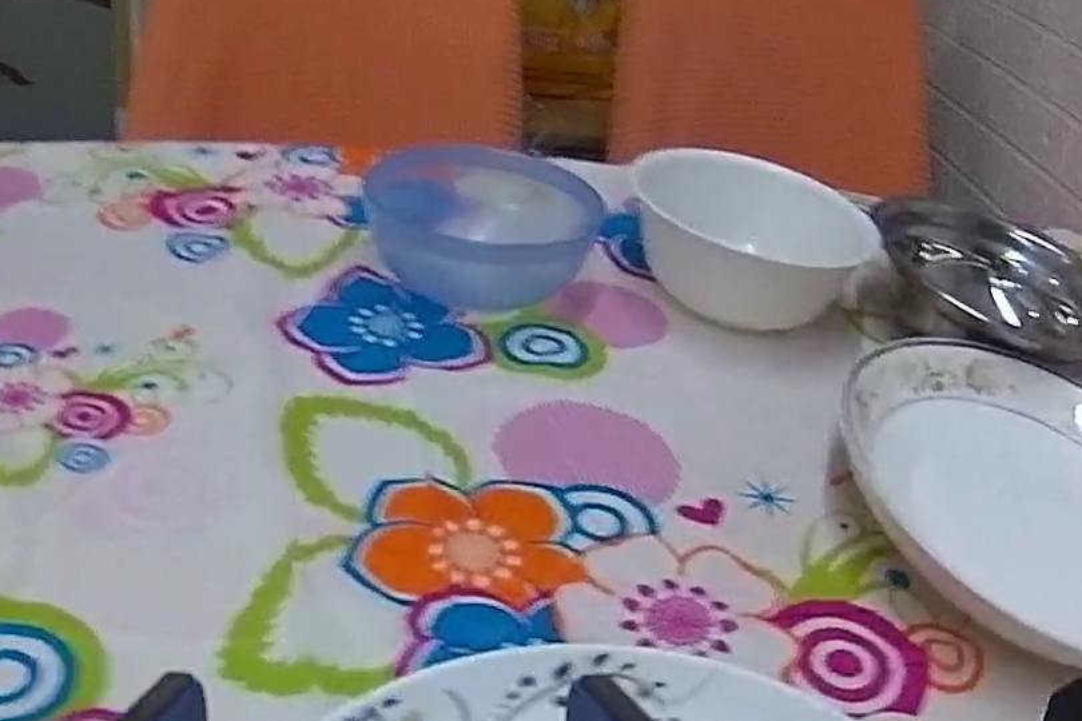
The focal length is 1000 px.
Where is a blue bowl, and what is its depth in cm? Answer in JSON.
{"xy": [504, 261], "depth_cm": 36.0}
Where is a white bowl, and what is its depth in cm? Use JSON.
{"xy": [742, 254], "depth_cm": 36.7}
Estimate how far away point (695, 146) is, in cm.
93.6
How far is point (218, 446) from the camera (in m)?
0.32
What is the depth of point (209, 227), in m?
0.44
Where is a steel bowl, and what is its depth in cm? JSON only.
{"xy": [978, 278], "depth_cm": 43.3}
